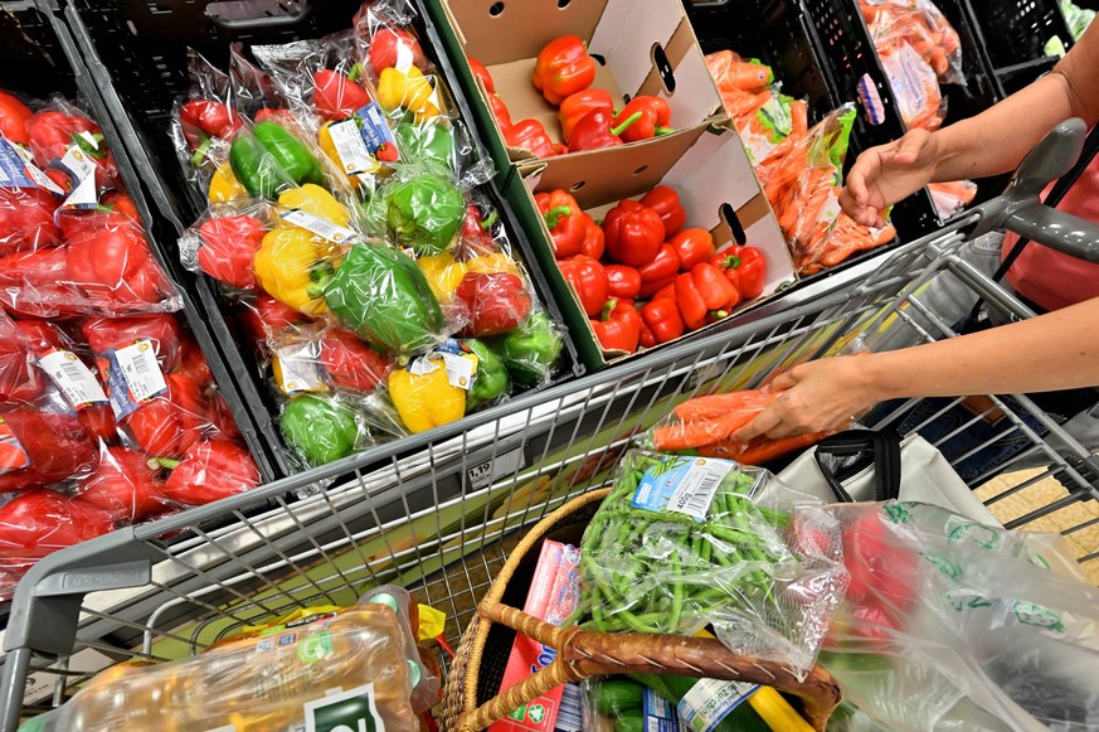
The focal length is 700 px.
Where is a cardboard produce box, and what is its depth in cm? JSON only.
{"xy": [700, 197], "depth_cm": 107.0}
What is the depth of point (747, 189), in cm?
97.5
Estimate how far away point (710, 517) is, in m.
0.59
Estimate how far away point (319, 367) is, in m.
0.73
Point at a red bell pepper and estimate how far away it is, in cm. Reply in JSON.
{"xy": [209, 473], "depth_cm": 68.0}
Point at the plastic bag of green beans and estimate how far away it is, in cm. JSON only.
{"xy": [711, 558], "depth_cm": 57.8}
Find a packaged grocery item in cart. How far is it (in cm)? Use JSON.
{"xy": [262, 683], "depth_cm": 47.0}
